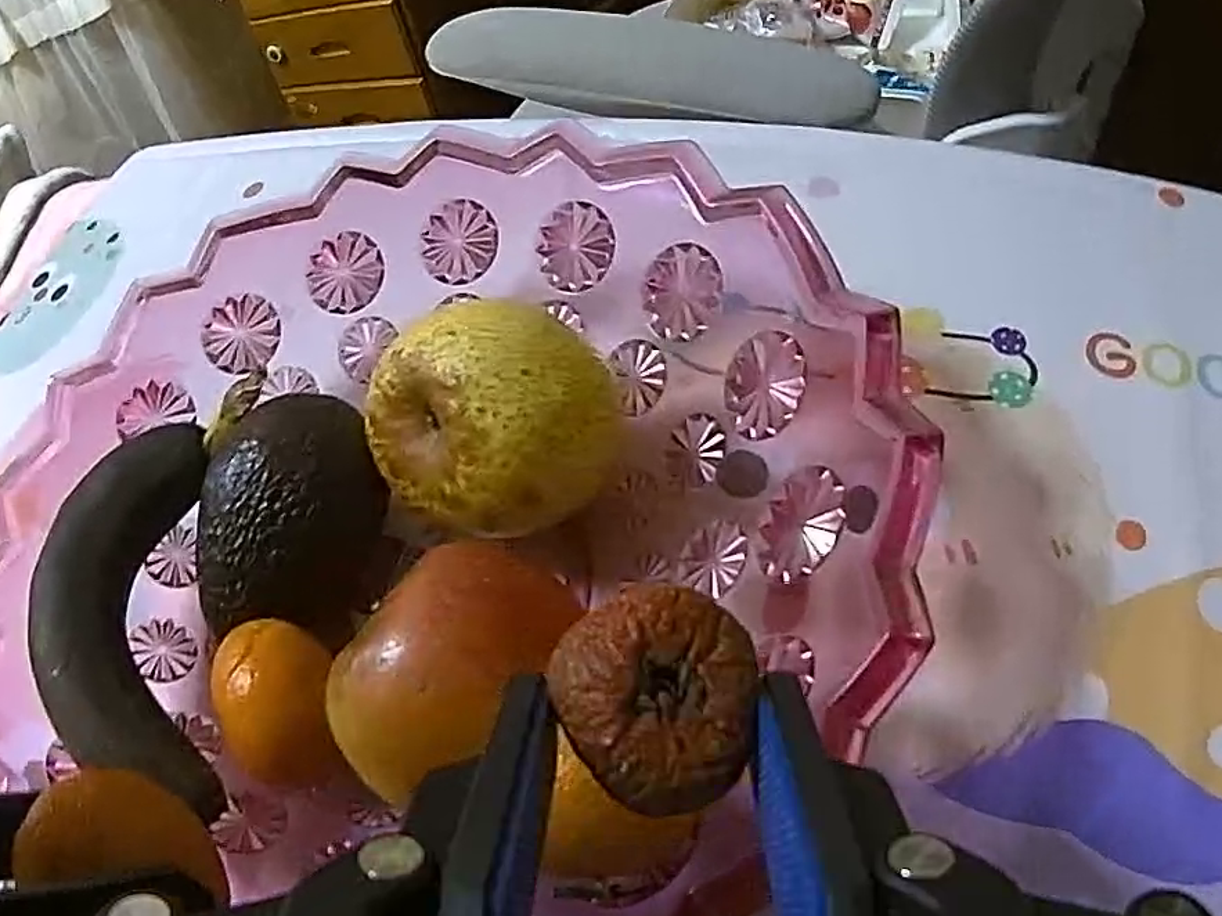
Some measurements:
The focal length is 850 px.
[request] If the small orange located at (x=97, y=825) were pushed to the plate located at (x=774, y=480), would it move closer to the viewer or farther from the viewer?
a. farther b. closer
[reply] a
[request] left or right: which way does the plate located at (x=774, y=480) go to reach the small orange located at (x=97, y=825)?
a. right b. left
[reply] b
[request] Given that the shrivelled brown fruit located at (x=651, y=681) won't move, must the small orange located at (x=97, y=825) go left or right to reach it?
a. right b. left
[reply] a
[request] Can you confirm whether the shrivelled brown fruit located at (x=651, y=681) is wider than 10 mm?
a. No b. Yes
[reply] b
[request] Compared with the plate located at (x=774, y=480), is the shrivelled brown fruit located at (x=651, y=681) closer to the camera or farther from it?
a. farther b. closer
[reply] b
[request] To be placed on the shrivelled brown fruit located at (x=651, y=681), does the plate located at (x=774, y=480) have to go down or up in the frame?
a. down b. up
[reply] a
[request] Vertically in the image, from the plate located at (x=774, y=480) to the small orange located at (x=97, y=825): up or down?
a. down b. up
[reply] a
